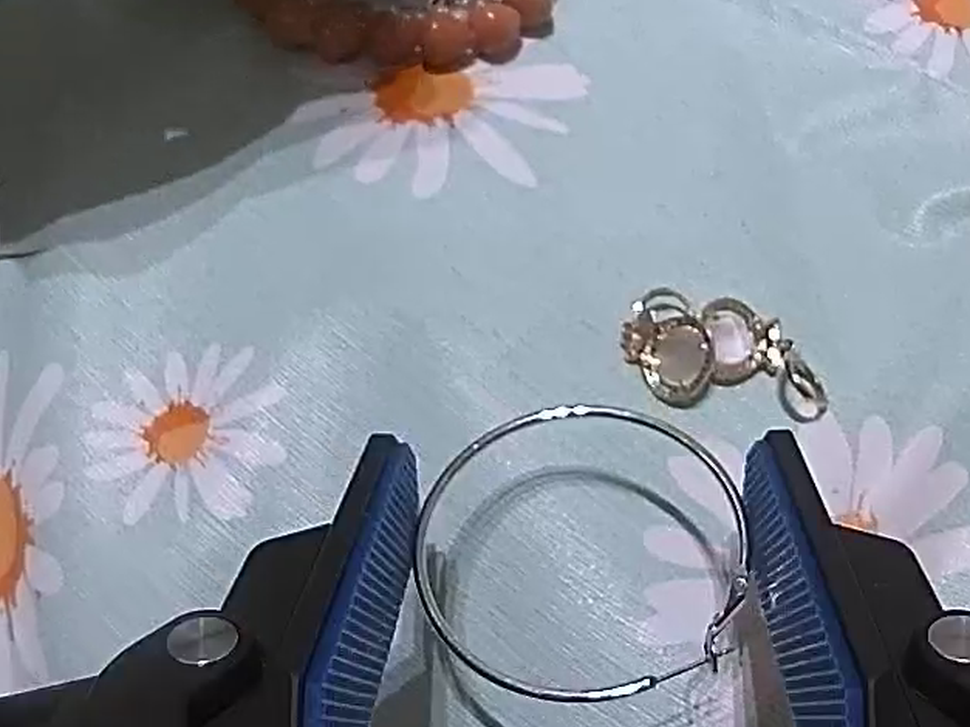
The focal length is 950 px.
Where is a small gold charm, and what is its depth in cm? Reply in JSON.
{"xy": [707, 348], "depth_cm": 16.7}
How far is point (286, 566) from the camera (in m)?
0.09
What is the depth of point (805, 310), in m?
0.17
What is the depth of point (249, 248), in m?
0.18
